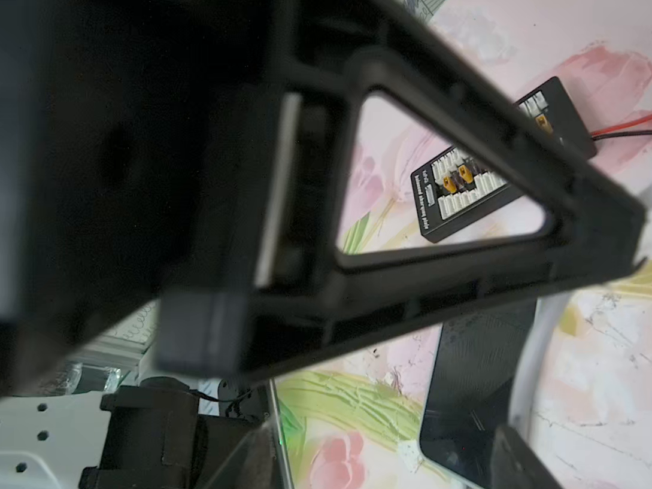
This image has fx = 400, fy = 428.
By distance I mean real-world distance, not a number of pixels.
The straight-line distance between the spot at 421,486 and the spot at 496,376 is 9.4 cm.
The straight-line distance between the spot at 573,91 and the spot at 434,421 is 25.5 cm.
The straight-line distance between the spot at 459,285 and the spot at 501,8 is 40.6 cm.
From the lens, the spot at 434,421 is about 28.0 cm away.
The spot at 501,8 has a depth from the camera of 37.4 cm.
